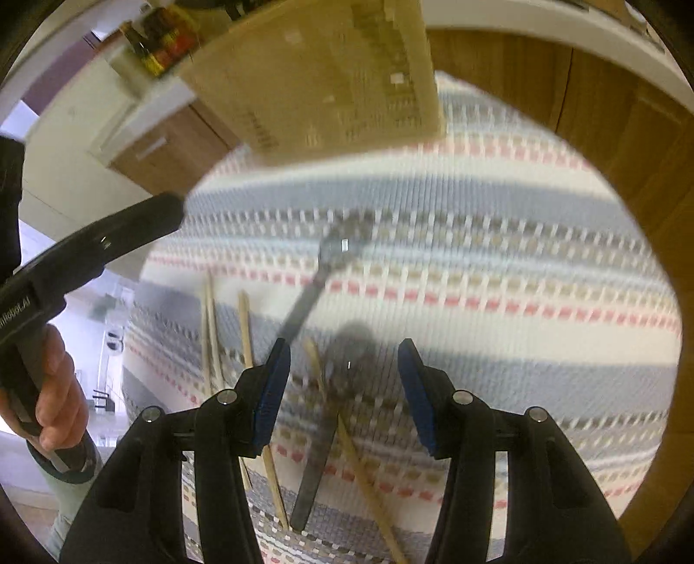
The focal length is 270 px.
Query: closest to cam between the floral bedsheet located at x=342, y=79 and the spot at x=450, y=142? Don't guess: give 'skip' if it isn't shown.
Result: skip
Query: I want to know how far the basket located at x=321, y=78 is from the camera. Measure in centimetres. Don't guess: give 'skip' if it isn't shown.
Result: The camera is 14.5 cm from the basket located at x=321, y=78.
